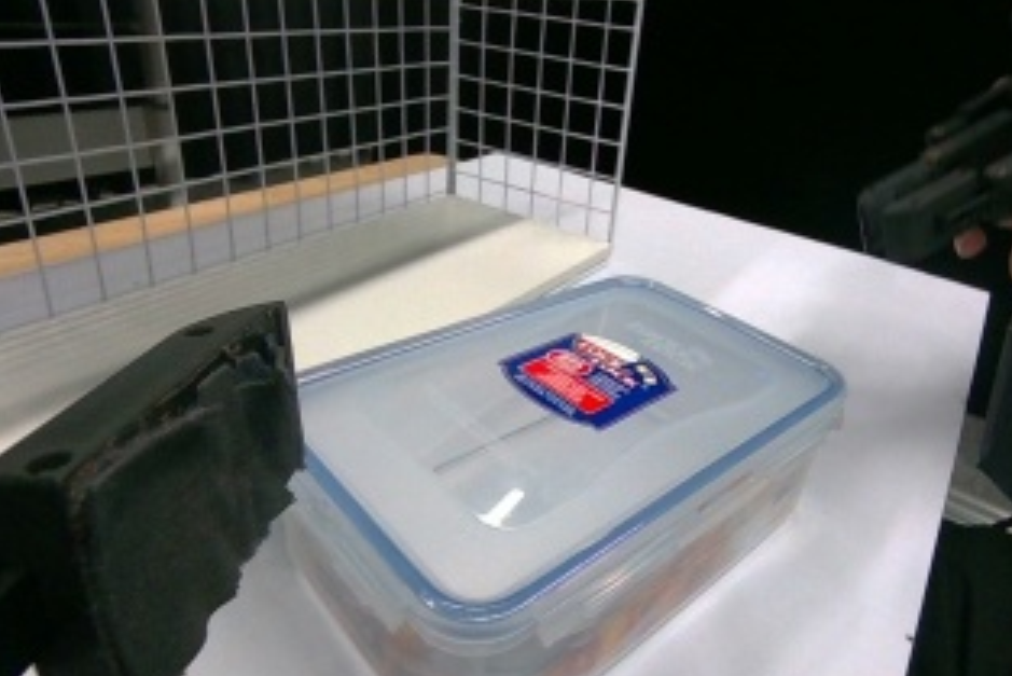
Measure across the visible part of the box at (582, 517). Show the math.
Physical span ≈ 13.4 cm
Opposite edges: (517, 309), (625, 651)
Span in the image = √((625 − 517)² + (651 − 309)²) = 359 px
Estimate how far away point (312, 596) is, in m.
0.23
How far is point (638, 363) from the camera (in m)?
0.26
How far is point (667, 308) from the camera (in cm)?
31.2
